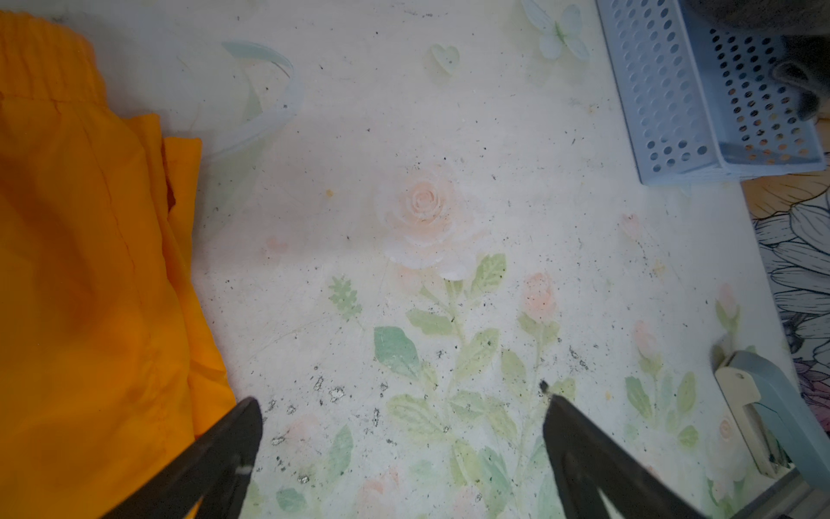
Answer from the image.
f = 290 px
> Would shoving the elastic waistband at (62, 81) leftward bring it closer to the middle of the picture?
No
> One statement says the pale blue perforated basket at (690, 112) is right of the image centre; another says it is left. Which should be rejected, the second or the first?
The second
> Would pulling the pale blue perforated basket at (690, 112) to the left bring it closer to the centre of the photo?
Yes
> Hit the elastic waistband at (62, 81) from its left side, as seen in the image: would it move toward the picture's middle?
Yes
